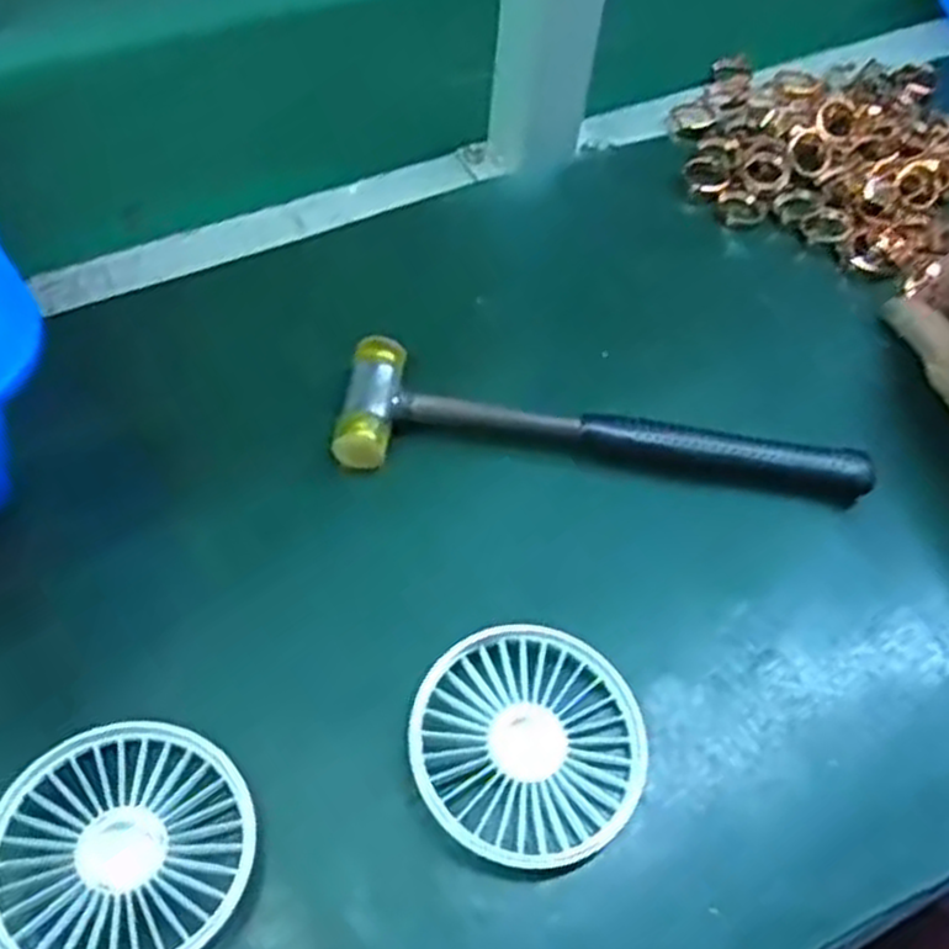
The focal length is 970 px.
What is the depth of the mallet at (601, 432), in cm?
44.8
